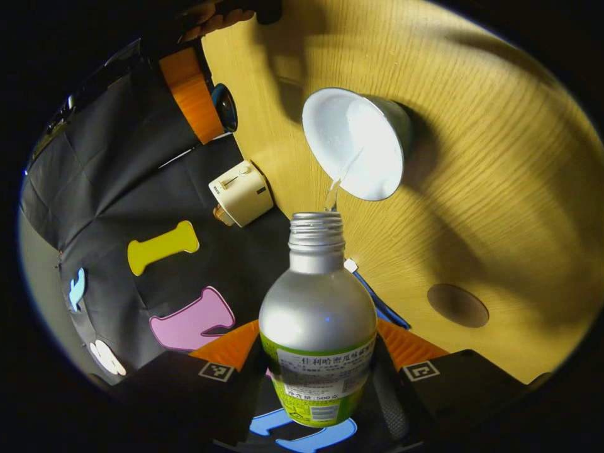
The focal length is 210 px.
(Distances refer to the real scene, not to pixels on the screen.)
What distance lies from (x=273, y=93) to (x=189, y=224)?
0.532 metres

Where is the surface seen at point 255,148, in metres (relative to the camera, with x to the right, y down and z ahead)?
(-0.137, -0.250, 0.525)

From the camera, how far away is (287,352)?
7.5 centimetres

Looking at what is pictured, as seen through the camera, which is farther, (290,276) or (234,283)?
(234,283)

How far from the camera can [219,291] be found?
0.574m

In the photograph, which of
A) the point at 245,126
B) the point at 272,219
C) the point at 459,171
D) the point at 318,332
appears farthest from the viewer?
the point at 272,219

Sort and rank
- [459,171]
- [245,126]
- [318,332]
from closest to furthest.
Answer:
[318,332] < [459,171] < [245,126]

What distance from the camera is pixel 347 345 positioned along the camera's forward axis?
2.85 inches

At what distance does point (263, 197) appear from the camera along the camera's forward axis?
25.53 inches

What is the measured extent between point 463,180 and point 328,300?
12.6 centimetres

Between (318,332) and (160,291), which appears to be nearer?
(318,332)

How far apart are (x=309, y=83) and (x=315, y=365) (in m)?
0.269

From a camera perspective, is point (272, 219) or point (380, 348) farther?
point (272, 219)

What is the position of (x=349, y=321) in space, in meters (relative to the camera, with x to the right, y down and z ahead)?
(0.020, 0.047, 0.077)

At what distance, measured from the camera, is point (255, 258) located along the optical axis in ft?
2.120

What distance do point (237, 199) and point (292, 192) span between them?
207mm

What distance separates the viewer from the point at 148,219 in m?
0.548

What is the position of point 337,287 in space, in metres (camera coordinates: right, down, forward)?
(0.016, 0.031, 0.085)

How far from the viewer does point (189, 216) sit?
1.971 ft

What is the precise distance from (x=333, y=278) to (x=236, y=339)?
7.2cm

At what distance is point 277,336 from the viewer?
79mm

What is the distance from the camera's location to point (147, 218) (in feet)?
1.800

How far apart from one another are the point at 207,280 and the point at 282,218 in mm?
353
